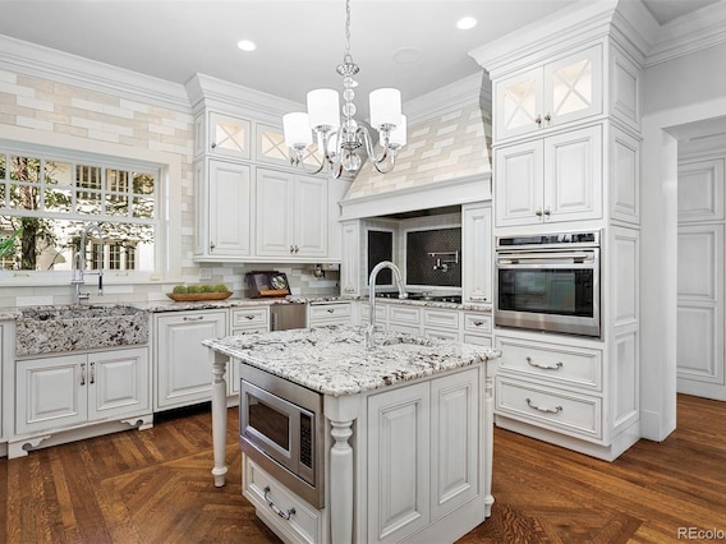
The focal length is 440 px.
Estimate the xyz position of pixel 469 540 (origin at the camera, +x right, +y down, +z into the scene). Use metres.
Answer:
(0.49, 1.23, 2.02)

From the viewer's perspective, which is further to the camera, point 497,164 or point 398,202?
point 398,202

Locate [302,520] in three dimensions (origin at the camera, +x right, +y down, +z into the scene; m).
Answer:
(-0.25, 1.02, 1.80)

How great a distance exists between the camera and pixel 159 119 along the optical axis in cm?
407

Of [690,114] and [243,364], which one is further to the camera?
[690,114]

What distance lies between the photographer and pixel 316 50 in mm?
3460

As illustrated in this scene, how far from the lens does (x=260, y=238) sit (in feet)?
14.4

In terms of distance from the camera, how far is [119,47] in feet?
11.2

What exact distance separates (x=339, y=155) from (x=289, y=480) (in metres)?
1.61

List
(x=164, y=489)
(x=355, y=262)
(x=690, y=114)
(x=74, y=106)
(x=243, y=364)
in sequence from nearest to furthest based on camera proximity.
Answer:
(x=243, y=364) < (x=164, y=489) < (x=690, y=114) < (x=74, y=106) < (x=355, y=262)

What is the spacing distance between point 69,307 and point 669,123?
4601 mm

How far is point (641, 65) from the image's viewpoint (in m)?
3.22

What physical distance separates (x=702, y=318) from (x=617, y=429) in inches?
87.0

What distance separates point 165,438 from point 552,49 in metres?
3.91

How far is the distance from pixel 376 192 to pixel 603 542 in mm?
3381

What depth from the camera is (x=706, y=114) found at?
9.77 feet

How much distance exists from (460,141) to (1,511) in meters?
4.03

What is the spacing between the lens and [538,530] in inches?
82.9

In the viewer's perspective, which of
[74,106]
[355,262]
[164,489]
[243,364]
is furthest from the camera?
[355,262]

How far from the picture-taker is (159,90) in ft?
13.2

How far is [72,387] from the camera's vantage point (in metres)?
3.04

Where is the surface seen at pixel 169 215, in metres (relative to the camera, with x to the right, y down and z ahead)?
(-1.85, -0.54, 4.14)

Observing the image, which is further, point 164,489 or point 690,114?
point 690,114
